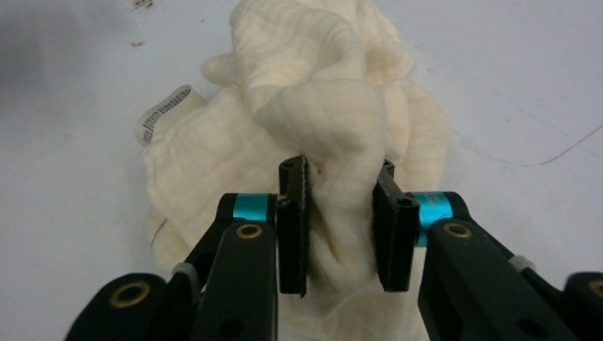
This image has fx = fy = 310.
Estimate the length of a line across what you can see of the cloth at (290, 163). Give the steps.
Actual span ≈ 13.2 cm
Endpoints: (146, 147), (438, 180)
Apparent span = √((438 − 146)² + (180 − 147)²) = 294 px
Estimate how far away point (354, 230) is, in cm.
9.0
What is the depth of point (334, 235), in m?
0.091
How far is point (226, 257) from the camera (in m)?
0.061
